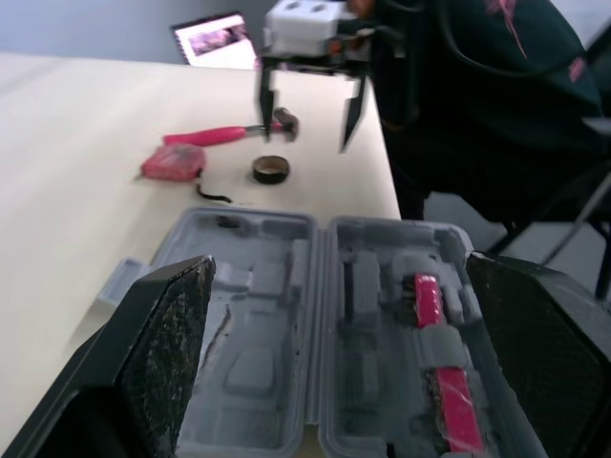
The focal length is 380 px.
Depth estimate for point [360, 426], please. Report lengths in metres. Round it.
0.20 metres

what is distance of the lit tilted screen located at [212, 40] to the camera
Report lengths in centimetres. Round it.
97 centimetres

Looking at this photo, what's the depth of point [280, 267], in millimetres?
283 millimetres

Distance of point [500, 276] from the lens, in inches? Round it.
3 inches

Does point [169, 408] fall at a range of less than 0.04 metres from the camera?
No

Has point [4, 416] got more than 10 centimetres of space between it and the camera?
Yes

